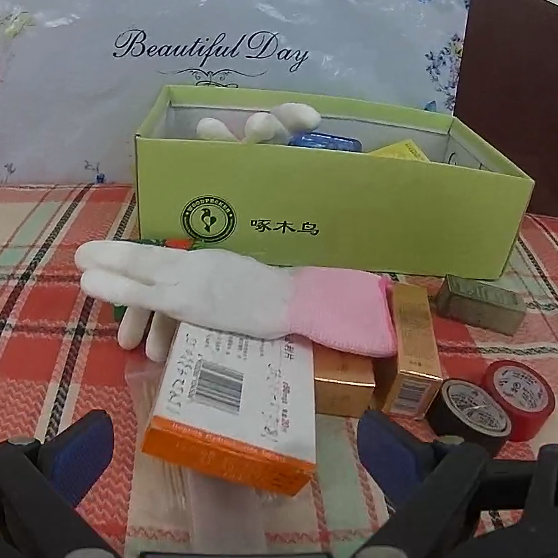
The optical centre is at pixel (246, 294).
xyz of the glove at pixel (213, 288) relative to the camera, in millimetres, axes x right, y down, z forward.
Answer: -10, -4, 235
